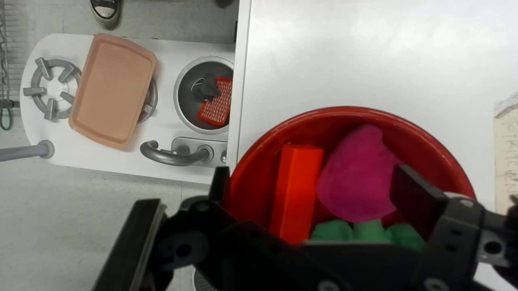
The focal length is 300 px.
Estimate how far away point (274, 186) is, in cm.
23.4
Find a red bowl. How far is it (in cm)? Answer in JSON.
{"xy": [351, 111], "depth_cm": 18.9}
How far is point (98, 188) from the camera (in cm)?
117.8
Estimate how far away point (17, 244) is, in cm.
125.0
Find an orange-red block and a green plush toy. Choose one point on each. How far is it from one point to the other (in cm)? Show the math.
Orange-red block: pixel (297, 189), depth ~ 21.5 cm
Green plush toy: pixel (370, 231), depth ~ 21.8 cm
Offset across the image ~ 6.2 cm
Depth offset = 21.8 - 21.5 = 0.3 cm
Total distance = sqrt(offset across the image**2 + depth offset**2) = sqrt(6.2**2 + 0.3**2) = 6.2 cm
